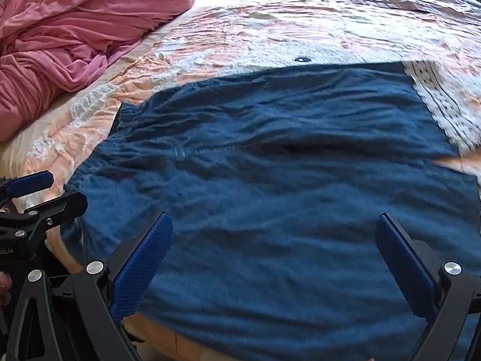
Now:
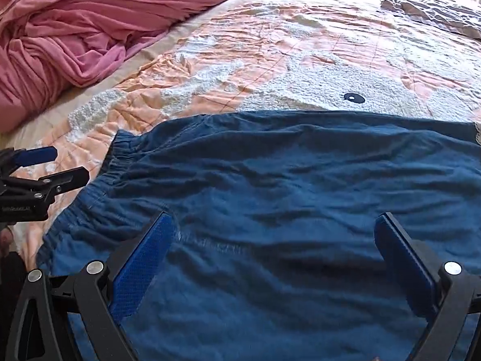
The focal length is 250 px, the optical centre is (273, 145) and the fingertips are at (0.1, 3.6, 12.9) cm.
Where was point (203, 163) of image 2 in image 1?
[194, 110]
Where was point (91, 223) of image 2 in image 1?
[110, 162]
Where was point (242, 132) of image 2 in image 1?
[221, 85]
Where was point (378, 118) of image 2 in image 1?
[320, 66]
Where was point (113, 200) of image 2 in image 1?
[127, 144]
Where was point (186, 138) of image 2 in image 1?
[178, 97]
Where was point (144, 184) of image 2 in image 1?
[151, 129]
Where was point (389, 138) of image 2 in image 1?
[329, 75]
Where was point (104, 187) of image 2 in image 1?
[117, 140]
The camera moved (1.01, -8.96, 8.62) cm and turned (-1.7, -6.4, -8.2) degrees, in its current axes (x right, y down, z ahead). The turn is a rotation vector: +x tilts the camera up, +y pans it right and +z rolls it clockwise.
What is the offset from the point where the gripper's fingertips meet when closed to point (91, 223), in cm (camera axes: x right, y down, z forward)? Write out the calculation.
In image 1: (110, 162)
Lens distortion: too large to triangulate
Depth ≈ 18.8 cm
Right of the camera ≈ -18.0 cm
Down from the camera ≈ 7.7 cm
From the fingertips = (right, down, depth) − fingertips = (-18.0, 7.7, 18.8) − (0.1, 3.6, 12.9) = (-18.1, 4.1, 5.9) cm
Between the fingers? no
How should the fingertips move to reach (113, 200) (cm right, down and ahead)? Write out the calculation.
In image 1: (127, 144)
Lens distortion: too large to triangulate
Depth ≈ 20.7 cm
Right of the camera ≈ -16.0 cm
Down from the camera ≈ 5.5 cm
From the fingertips = (right, down, depth) − fingertips = (-16.0, 5.5, 20.7) − (0.1, 3.6, 12.9) = (-16.1, 1.9, 7.8) cm
Between the fingers? no
